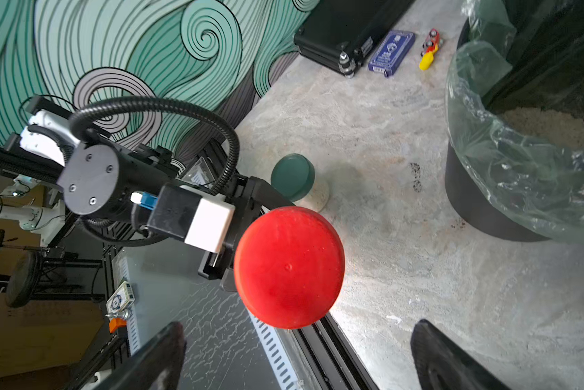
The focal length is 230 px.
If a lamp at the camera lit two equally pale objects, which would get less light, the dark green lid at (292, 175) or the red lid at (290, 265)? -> the dark green lid
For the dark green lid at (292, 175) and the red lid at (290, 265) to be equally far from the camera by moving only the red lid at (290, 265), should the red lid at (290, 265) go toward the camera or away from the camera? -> away from the camera
